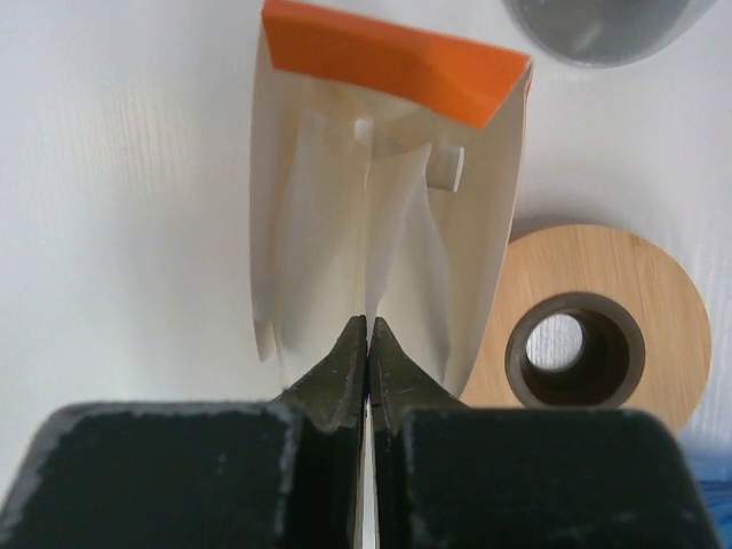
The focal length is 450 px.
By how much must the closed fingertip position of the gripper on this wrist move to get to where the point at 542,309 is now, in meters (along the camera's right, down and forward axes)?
(0.076, -0.003, 0.046)

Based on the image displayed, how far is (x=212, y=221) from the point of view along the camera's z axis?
22.2cm

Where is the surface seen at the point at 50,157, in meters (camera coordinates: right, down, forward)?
(-0.160, -0.060, 0.221)

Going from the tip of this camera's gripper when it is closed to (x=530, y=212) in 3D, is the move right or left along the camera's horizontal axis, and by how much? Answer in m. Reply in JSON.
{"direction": "right", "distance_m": 0.077}

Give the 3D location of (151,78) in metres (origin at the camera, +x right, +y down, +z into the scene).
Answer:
(-0.106, -0.096, 0.213)

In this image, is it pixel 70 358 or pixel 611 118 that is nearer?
pixel 611 118

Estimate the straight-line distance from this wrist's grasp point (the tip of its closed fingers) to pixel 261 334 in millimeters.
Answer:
93

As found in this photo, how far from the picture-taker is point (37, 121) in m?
0.219

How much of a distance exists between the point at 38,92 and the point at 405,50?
22.3 centimetres

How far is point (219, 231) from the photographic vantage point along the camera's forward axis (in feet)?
0.729

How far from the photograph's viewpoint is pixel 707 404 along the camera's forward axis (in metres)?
0.223

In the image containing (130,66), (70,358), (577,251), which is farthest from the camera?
(70,358)

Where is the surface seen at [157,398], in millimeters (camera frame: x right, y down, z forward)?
(-114, 64, 236)

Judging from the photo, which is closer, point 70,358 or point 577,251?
point 577,251

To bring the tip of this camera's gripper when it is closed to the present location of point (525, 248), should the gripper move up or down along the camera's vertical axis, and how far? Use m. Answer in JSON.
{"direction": "up", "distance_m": 0.029}

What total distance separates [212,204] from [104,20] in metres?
0.100

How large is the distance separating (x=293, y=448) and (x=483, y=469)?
1.4 cm

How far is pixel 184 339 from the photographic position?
23.1 centimetres

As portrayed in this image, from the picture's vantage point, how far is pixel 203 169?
218 millimetres

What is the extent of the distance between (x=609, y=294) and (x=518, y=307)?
0.128 feet

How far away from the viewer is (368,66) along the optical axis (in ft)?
0.271

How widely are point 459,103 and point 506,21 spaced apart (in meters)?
0.155

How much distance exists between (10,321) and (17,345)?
0.044ft

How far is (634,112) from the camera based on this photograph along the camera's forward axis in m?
0.206

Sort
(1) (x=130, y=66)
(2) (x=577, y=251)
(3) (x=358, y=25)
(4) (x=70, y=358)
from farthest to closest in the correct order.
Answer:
(4) (x=70, y=358) → (1) (x=130, y=66) → (2) (x=577, y=251) → (3) (x=358, y=25)

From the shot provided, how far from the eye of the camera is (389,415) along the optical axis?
7.1cm
